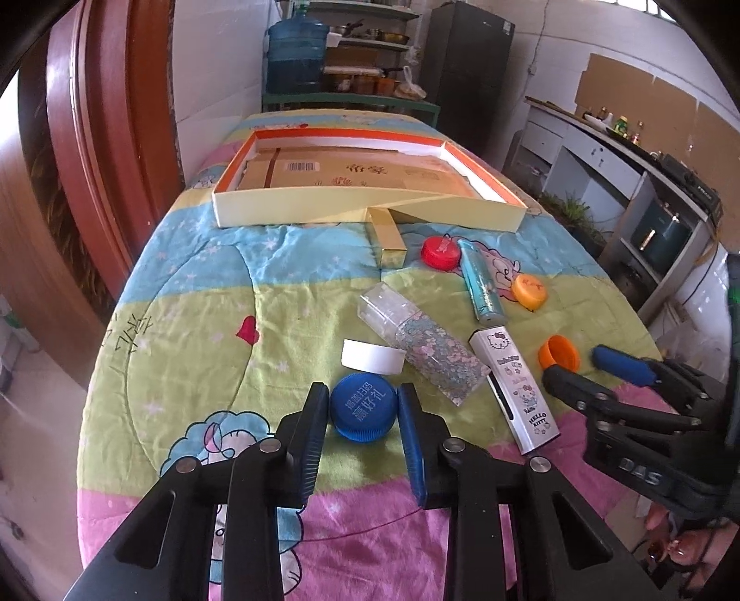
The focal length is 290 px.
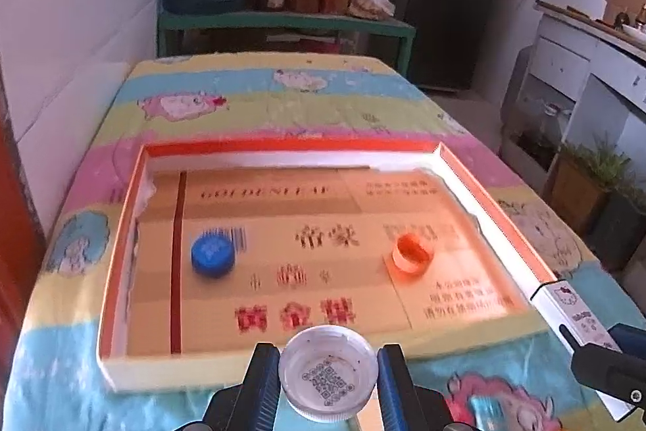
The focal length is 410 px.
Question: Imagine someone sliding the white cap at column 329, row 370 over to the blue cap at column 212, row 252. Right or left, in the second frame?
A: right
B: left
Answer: B

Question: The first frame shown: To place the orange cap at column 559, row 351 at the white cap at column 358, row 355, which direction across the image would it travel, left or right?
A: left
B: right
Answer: A

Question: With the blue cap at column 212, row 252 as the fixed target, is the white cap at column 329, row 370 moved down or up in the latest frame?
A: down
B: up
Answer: B

